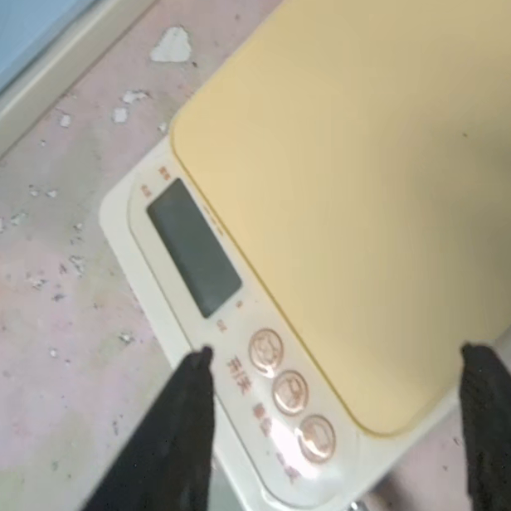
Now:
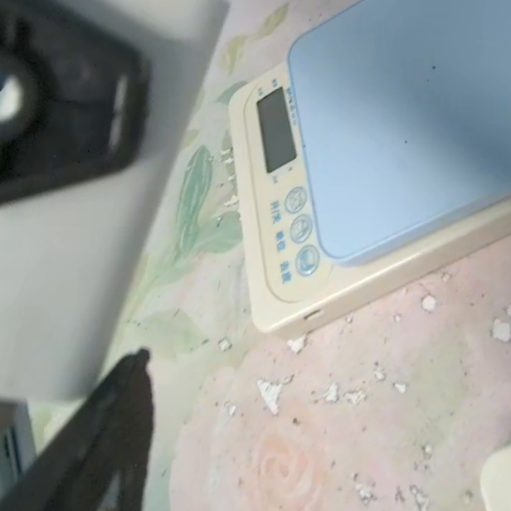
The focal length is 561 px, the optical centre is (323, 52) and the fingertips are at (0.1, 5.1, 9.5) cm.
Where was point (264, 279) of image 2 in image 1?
out of view
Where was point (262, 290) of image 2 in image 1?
out of view
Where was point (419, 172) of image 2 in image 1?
[14, 10]
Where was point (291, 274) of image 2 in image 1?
out of view
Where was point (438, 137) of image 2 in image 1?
out of view
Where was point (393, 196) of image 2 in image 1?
out of view
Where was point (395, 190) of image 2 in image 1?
out of view
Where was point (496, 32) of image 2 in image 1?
out of view
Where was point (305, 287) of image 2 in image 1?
out of view
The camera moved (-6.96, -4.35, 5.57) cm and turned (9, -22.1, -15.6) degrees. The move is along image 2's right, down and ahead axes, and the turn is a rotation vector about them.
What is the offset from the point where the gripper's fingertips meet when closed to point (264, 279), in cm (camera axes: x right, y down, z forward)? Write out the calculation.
Same point in image 1: out of view, so can't triangulate
Depth ~ 25.6 cm
Right of the camera ~ -2.7 cm
Down from the camera ~ 9.6 cm
From the fingertips = (right, down, depth) - fingertips = (-2.7, 9.6, 25.6) - (0.1, 5.1, 9.5) = (-2.8, 4.5, 16.1) cm
Would closing now pinch that exact spot? no
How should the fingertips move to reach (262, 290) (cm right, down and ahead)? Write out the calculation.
Same point in image 1: out of view, so can't triangulate
Depth ~ 25.3 cm
Right of the camera ~ -2.8 cm
Down from the camera ~ 10.0 cm
From the fingertips = (right, down, depth) - fingertips = (-2.8, 10.0, 25.3) - (0.1, 5.1, 9.5) = (-2.9, 4.9, 15.8) cm
Would closing now pinch that exact spot? no
